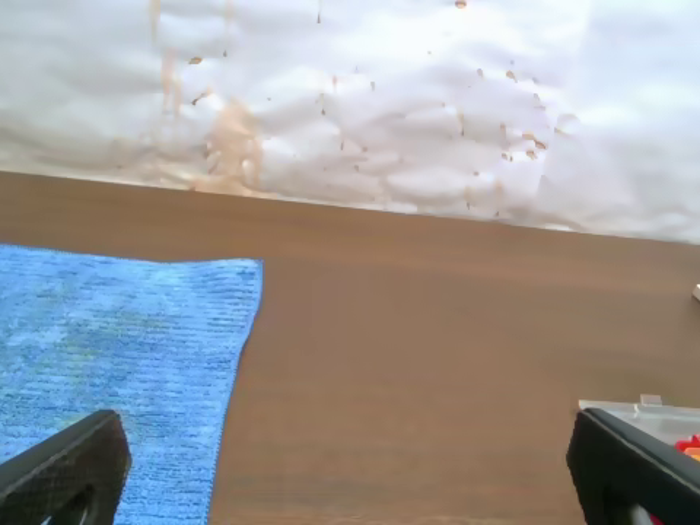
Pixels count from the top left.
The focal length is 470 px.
Q: What lateral offset separates the blue woven cloth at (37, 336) from the gripper's fingertips? Round it.
A: 0.24 m to the left
Q: remaining fingertip advance to the blue woven cloth? Round it.
A: roughly 0.20 m
